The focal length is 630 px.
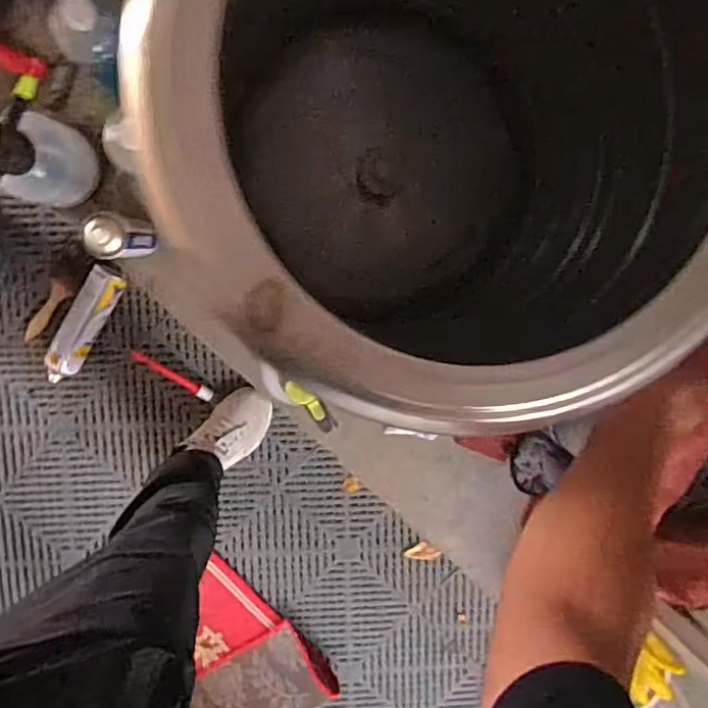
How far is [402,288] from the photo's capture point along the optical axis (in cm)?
100.8

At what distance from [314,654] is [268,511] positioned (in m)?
0.312

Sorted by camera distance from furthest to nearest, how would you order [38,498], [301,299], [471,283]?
[38,498], [471,283], [301,299]

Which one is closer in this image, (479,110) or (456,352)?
(479,110)

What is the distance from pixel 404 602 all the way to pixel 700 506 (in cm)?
60.1

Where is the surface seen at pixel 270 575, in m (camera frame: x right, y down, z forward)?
(-0.172, 0.458, 1.289)

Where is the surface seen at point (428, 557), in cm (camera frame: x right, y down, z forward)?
(15.5, 42.0, 129.1)

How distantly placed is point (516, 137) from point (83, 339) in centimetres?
83.8

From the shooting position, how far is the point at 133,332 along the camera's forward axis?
1.200 metres

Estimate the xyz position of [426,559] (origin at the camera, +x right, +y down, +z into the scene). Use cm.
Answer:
(15.1, 42.4, 129.2)

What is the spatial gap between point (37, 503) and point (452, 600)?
33.96 inches

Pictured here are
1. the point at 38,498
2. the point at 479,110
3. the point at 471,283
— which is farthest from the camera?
the point at 38,498

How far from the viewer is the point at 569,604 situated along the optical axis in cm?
42.6

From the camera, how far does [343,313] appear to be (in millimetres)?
1045

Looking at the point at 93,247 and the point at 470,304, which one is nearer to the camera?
the point at 93,247

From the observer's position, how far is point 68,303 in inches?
47.00

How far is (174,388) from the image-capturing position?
1230mm

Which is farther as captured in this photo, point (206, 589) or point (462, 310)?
point (206, 589)

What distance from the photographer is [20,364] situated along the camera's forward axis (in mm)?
1208

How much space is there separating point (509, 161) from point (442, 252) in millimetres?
172

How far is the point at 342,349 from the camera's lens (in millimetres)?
448

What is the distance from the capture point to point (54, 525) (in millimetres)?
1243

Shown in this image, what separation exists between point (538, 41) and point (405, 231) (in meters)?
0.321
